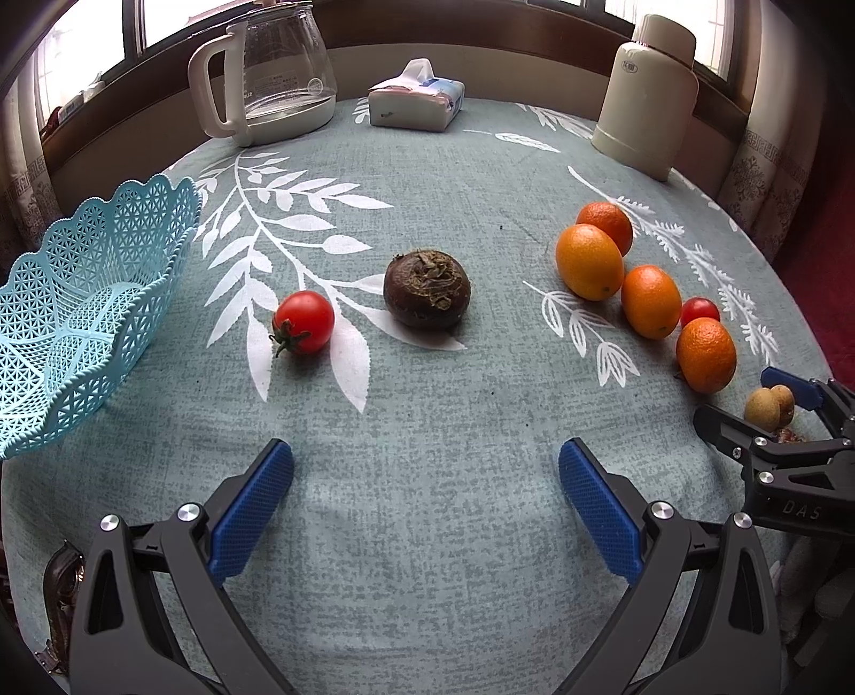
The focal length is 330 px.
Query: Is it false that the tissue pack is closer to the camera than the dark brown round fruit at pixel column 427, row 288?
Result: yes
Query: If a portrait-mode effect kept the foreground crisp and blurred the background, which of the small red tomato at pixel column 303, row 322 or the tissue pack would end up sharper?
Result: the small red tomato
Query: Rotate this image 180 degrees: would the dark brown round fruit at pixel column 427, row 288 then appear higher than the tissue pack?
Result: yes
